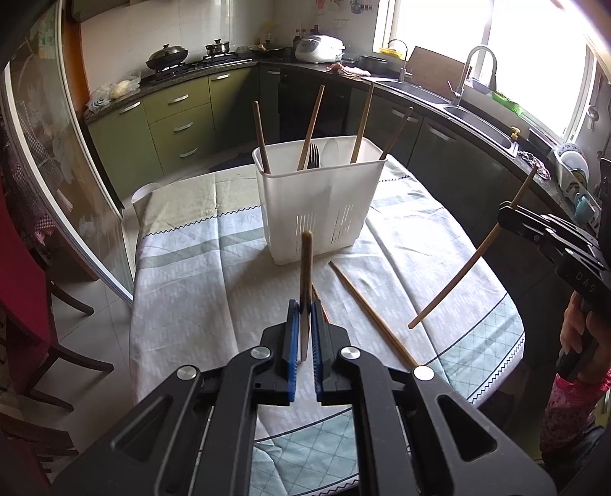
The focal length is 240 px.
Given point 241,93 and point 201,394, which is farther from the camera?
point 241,93

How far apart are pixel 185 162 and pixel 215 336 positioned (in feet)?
5.633

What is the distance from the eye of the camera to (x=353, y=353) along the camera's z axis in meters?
0.079

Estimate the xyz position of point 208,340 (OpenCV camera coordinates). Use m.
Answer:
(-0.120, 0.114, 0.264)

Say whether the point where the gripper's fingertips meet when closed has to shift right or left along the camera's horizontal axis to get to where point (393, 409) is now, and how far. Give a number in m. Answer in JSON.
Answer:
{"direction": "right", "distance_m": 0.026}

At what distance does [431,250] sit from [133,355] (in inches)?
19.59

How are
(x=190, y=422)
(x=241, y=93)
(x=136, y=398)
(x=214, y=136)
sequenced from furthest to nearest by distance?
1. (x=214, y=136)
2. (x=241, y=93)
3. (x=136, y=398)
4. (x=190, y=422)

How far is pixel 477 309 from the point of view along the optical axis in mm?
301

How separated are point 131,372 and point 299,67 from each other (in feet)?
5.012

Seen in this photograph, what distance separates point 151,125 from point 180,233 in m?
1.392

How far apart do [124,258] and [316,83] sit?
4.748 feet

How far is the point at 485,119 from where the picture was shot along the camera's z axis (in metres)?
0.857

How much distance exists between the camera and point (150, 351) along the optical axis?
0.795ft

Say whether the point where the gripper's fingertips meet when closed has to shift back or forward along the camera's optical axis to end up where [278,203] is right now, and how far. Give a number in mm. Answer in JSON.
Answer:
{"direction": "forward", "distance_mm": 109}

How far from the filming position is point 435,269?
34.7 cm

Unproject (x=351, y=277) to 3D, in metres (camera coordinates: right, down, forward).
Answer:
(0.068, 0.040, 0.331)

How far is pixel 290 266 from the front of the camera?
1.109 feet

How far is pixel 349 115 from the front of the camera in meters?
1.053

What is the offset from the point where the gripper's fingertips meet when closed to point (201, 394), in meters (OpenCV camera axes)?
(-0.033, 0.013, -0.069)

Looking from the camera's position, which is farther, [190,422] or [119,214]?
[119,214]

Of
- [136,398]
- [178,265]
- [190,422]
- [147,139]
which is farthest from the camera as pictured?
[147,139]

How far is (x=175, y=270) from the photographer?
0.322 metres

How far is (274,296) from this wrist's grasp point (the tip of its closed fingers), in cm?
18.4

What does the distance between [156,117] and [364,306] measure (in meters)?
1.661

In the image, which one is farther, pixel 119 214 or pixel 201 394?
pixel 119 214

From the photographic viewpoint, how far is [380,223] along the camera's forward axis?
400 millimetres

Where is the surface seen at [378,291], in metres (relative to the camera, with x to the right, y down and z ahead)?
(0.107, 0.059, 0.319)
